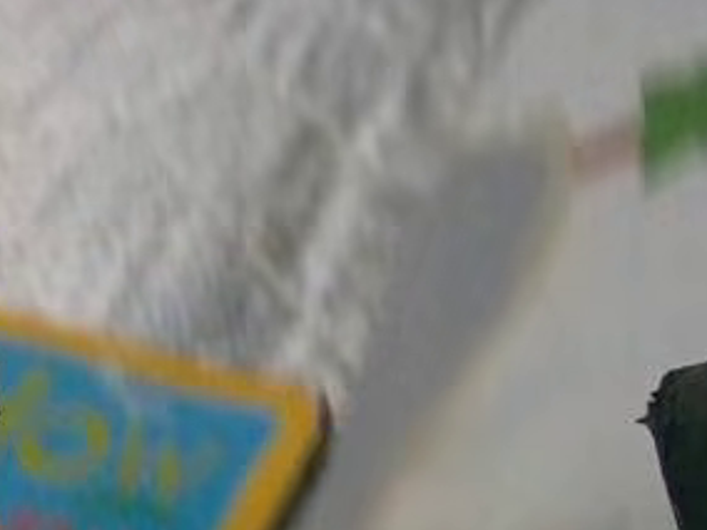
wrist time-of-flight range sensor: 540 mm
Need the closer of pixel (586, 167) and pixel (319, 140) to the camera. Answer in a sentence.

The nearer to the camera, of pixel (586, 167) and pixel (319, 140), is pixel (586, 167).

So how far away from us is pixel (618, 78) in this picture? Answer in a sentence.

The distance from the camera to pixel (618, 78) is 25.4 centimetres.

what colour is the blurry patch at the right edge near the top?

green

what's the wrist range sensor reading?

540 mm

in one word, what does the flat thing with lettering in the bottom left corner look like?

book

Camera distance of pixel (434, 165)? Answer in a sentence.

Relative to the camera, pixel (434, 165) sits at a depth of 51.7 centimetres.

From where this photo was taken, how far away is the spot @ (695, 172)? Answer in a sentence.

The scene depth at the spot @ (695, 172) is 20.7 centimetres.

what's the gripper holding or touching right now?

nothing that i can see

